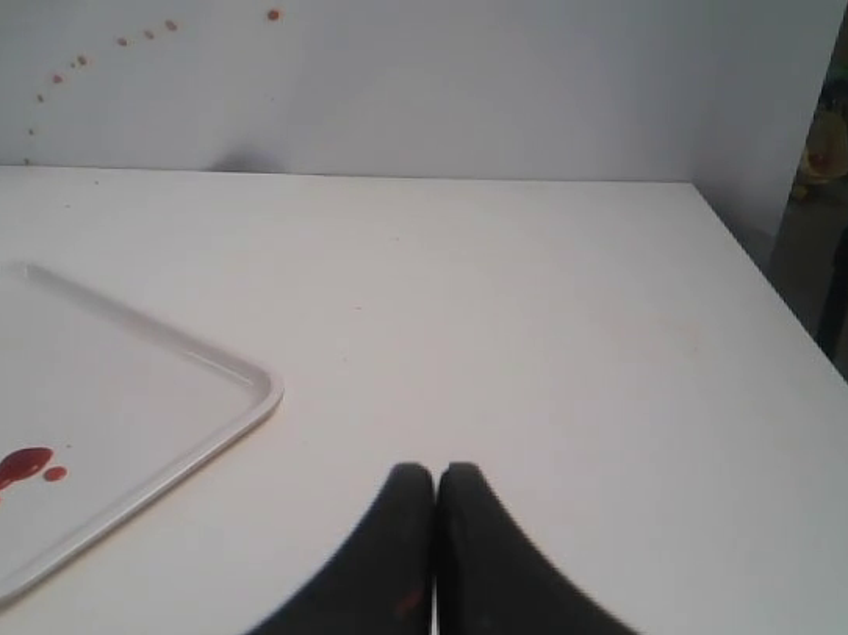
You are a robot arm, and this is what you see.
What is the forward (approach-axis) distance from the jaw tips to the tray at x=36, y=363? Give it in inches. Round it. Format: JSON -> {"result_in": 12}
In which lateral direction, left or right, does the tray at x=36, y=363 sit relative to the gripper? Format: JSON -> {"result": "left"}
